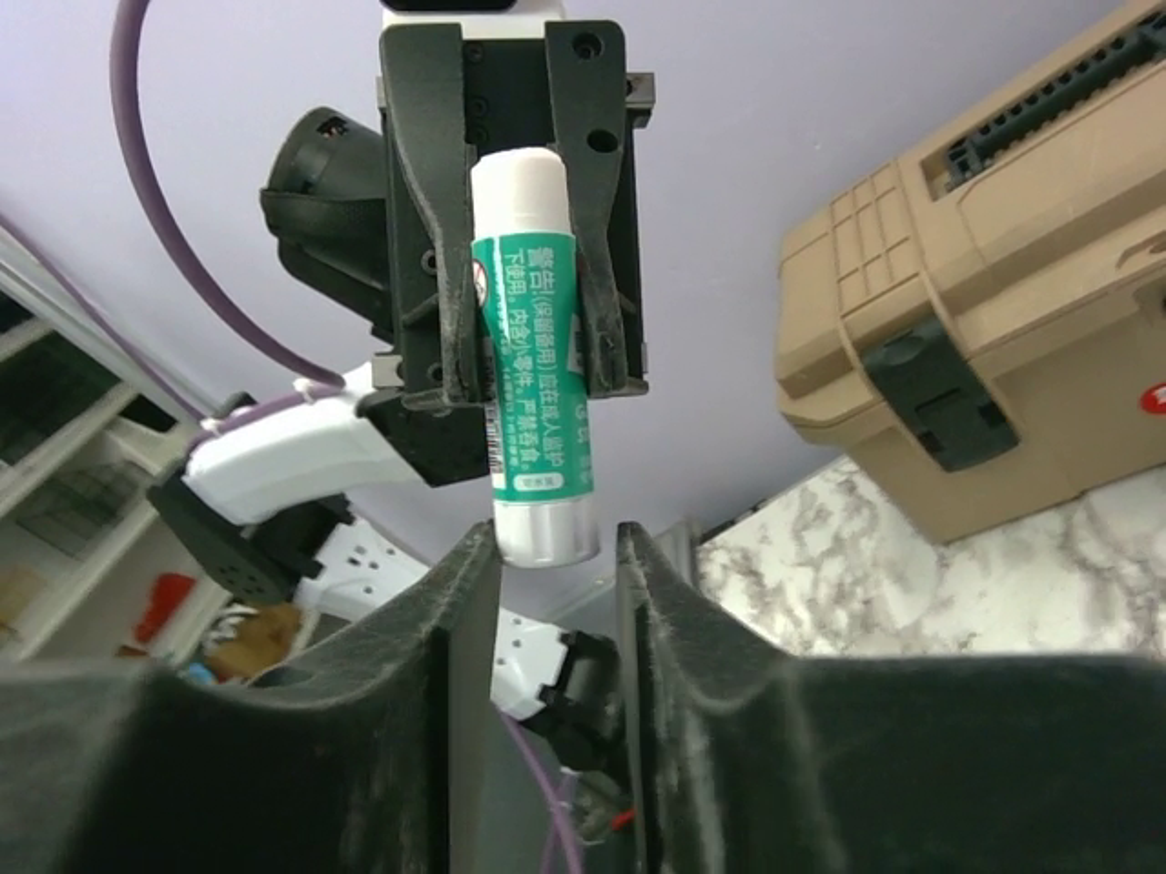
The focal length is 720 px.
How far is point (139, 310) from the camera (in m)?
0.733
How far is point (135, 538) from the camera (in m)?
2.358
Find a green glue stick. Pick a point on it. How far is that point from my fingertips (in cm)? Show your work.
Where the fingertips would meet: pixel (560, 536), depth ≈ 14.9 cm
Green glue stick: pixel (523, 244), depth ≈ 12.3 cm
Ahead = object depth − fingertip depth = 12.3 − 14.9 = -2.6 cm
Right of the fingertips ≈ -0.5 cm
Down from the fingertips ≈ -5.4 cm
Distance = √(ahead² + right² + down²) = √((-2.6)² + (-0.5)² + (-5.4)²) = 6.0 cm
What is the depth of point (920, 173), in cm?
50.8
